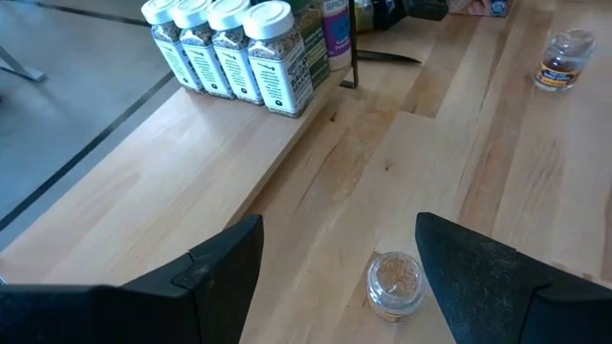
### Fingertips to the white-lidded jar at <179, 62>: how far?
approx. 329 millimetres

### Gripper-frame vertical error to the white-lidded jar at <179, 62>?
up by 56 millimetres

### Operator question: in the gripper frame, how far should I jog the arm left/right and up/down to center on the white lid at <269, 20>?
left by 44 millimetres, then up by 89 millimetres

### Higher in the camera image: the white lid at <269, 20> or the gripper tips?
the white lid at <269, 20>

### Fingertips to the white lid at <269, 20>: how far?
approx. 220 millimetres

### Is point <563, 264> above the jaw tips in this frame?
no

